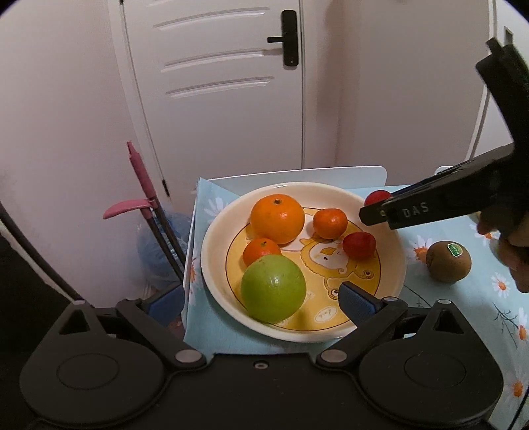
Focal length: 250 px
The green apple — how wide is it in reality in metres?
0.051 m
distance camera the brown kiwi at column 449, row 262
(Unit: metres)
0.200 m
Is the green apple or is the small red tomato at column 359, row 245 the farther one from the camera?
The small red tomato
